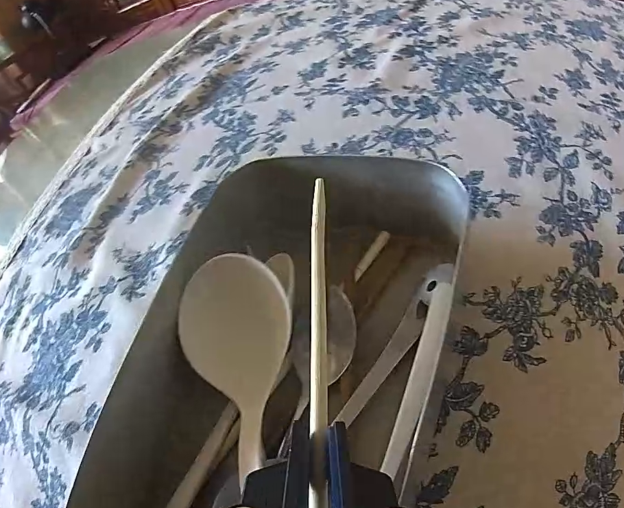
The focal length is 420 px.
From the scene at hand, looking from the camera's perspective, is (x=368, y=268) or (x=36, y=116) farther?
(x=36, y=116)

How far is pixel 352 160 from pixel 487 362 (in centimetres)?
11.1

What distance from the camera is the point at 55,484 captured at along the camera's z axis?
0.632 feet

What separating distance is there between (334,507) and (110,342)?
21.6 centimetres

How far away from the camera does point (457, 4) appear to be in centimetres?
42.5

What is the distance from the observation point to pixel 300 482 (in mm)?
87

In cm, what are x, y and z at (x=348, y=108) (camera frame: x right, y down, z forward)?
(2.8, -11.7, 32.2)

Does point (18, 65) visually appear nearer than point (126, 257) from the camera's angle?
No

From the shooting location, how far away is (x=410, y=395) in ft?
0.53

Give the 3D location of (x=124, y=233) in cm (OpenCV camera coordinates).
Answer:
(-14.7, -2.1, 31.2)

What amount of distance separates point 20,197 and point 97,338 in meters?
0.35

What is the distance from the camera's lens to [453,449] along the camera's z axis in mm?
152

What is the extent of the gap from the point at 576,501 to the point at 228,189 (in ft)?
0.70

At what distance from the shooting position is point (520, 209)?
0.715 feet

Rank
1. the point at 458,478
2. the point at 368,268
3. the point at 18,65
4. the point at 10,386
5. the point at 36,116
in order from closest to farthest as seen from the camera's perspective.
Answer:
the point at 458,478 < the point at 368,268 < the point at 10,386 < the point at 36,116 < the point at 18,65

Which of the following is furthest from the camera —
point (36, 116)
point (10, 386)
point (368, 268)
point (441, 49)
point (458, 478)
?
point (36, 116)

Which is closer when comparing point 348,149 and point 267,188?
point 267,188

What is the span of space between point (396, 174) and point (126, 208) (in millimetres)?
241

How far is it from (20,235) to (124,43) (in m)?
1.20

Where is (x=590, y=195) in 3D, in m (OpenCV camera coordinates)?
(0.162, -0.042, 0.210)

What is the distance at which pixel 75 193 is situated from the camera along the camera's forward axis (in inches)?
15.25

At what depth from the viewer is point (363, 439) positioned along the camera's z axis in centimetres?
16.6

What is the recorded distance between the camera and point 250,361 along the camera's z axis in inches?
6.90
